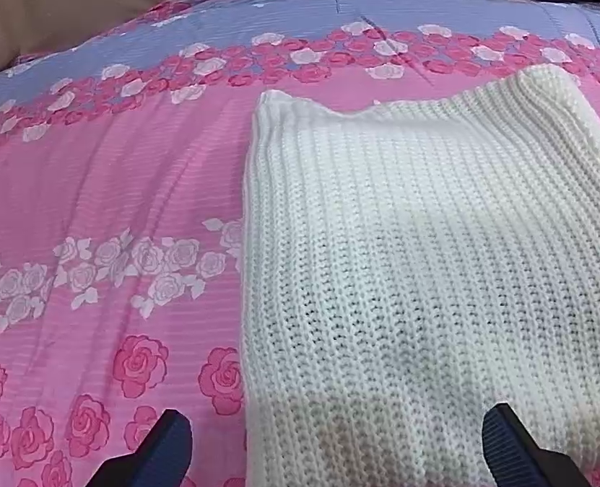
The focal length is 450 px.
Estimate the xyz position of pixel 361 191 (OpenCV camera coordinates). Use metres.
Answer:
(0.029, -0.025, 0.207)

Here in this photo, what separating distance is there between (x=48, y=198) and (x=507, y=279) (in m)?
0.364

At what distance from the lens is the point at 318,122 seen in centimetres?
24.8

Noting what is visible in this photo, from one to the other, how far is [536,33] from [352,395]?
1.696 ft

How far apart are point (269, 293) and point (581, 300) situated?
13.6cm

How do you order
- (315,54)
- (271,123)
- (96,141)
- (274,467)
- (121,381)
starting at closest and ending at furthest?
(274,467) → (121,381) → (271,123) → (96,141) → (315,54)

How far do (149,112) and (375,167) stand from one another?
0.284m

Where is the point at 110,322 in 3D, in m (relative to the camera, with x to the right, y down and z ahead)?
(-0.118, 0.047, 0.256)

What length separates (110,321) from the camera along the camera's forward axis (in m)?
0.257

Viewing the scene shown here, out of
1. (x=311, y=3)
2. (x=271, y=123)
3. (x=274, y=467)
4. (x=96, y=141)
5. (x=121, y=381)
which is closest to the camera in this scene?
(x=274, y=467)

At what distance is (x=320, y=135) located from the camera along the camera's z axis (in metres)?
0.234

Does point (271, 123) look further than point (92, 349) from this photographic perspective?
Yes

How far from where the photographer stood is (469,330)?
0.535 ft

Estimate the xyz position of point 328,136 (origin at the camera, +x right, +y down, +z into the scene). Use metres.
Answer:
(0.015, -0.057, 0.234)

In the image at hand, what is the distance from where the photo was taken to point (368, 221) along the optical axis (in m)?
0.196

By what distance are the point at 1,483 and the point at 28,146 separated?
357 mm

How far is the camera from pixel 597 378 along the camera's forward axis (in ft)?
0.497

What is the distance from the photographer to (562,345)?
0.160 meters

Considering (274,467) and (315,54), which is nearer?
(274,467)

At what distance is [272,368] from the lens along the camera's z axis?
173 millimetres

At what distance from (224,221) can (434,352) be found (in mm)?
183

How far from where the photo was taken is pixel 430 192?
0.688 ft

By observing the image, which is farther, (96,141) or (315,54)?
(315,54)
